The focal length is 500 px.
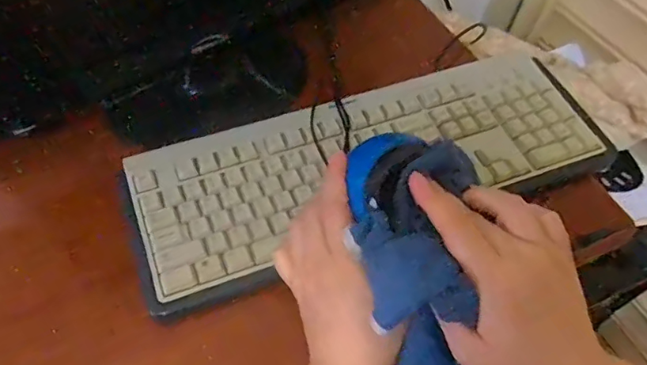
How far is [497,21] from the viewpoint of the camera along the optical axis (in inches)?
36.27

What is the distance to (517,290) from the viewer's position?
29.7cm

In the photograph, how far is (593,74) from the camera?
695 millimetres

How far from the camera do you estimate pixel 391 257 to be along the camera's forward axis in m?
0.326

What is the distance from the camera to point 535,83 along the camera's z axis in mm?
549

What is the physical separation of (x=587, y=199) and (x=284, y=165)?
11.44 inches

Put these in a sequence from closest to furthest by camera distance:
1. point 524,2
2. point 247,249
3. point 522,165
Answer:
point 247,249 → point 522,165 → point 524,2

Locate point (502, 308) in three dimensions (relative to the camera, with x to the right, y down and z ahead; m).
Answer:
(0.102, 0.072, 0.294)

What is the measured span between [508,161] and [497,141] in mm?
25

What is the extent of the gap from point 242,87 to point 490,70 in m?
0.271

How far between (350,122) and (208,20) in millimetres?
171

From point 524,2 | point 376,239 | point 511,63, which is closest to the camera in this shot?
point 376,239

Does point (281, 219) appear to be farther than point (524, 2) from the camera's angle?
No

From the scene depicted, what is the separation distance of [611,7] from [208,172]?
2.101 ft

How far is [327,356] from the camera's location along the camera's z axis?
345 mm

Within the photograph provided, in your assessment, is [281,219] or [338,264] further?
[281,219]

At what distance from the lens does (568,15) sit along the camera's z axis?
813 mm

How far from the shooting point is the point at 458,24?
75.8cm

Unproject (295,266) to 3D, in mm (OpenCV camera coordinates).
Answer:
(-21, 63, 376)

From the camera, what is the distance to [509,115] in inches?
20.50

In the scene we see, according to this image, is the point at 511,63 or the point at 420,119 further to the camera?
the point at 511,63

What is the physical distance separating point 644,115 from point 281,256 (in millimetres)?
536

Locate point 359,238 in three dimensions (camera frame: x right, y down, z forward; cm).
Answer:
(2.4, 3.8, 33.9)
